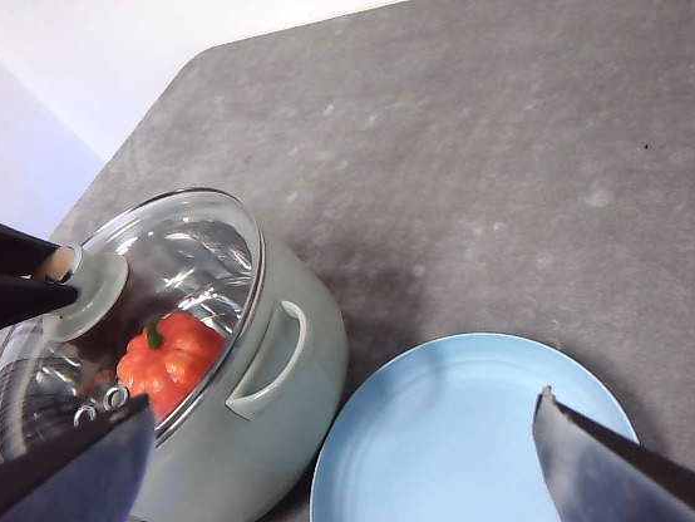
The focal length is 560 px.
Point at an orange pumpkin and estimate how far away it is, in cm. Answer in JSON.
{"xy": [168, 356], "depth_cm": 40.1}
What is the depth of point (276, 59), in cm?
84.9
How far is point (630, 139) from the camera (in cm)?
44.3
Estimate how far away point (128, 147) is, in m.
0.935
